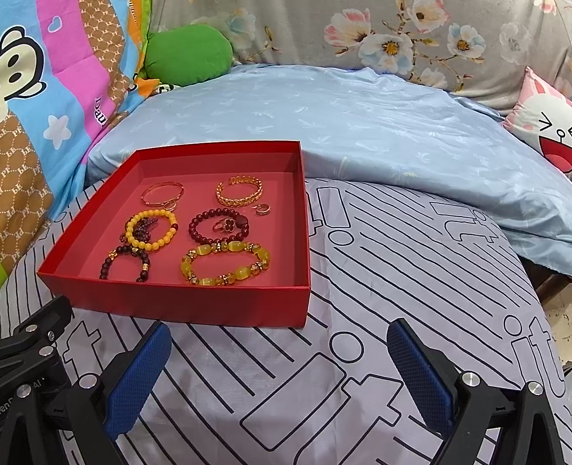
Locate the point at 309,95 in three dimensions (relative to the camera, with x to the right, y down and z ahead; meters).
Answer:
(0.059, -0.340, 0.605)

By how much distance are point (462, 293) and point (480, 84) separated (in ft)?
3.619

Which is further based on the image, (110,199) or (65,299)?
(110,199)

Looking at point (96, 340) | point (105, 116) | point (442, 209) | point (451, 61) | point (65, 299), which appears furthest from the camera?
point (451, 61)

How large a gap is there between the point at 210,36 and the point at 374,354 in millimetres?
1112

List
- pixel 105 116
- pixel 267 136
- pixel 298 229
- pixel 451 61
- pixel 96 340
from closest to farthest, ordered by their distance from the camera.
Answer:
1. pixel 96 340
2. pixel 298 229
3. pixel 267 136
4. pixel 105 116
5. pixel 451 61

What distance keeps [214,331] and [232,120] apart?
1.268 feet

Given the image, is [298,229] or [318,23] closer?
[298,229]

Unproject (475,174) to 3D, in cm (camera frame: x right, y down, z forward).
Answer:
(30.7, -9.9, 35.0)

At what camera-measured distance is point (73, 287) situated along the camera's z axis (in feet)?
0.548

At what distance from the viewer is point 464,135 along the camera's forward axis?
0.514m

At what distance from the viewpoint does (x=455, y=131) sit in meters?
0.518

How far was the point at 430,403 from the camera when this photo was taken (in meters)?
0.061

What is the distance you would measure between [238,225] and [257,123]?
23.7 cm

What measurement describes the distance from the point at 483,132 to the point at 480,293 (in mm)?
639

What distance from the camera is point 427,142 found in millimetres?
422

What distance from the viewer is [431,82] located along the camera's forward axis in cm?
87.6

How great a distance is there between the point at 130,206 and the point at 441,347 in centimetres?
38.2

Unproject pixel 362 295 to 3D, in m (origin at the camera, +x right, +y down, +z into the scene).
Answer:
(0.065, 0.052, 0.215)

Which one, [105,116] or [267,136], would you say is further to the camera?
[105,116]

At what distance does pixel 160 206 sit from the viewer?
12.23 inches

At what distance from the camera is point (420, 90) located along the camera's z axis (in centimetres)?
78.2

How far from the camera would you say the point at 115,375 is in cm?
6.2
